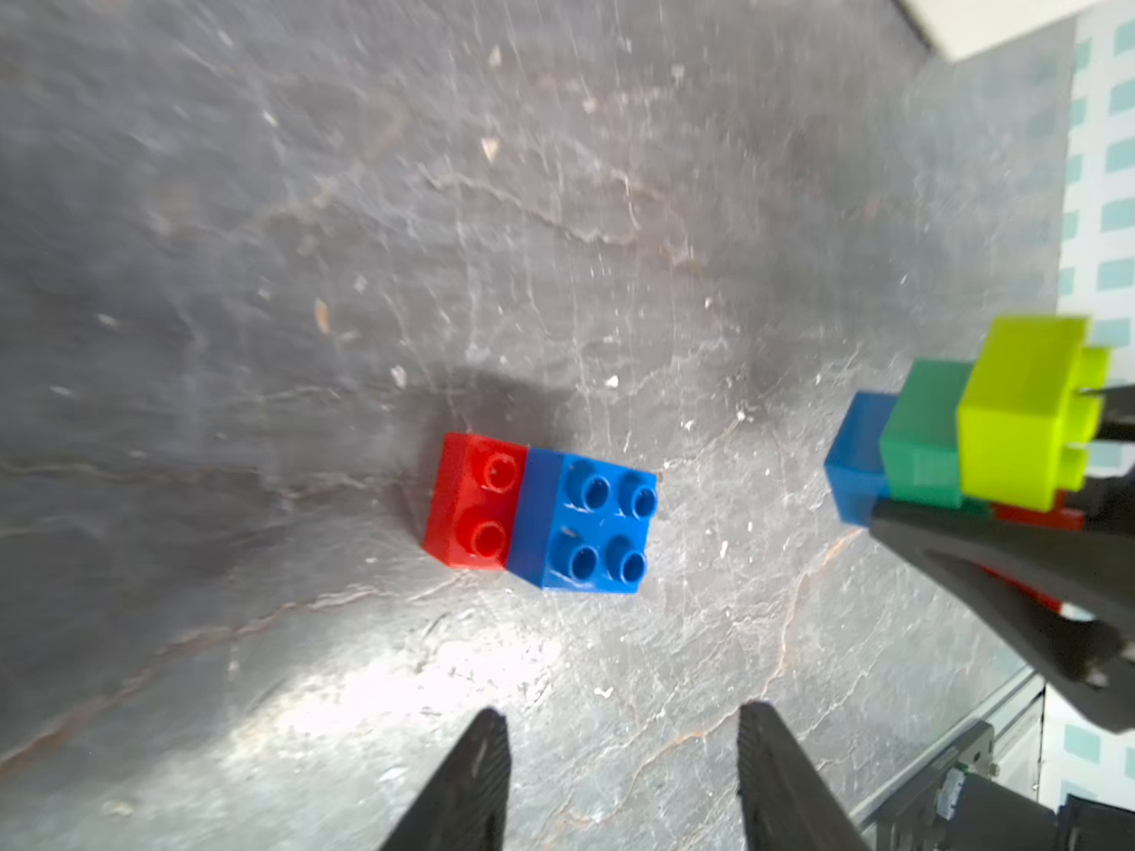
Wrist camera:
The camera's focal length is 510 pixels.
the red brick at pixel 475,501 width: 0.9 inches
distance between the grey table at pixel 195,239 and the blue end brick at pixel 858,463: 7.1 inches
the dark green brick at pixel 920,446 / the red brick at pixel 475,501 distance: 4.7 inches
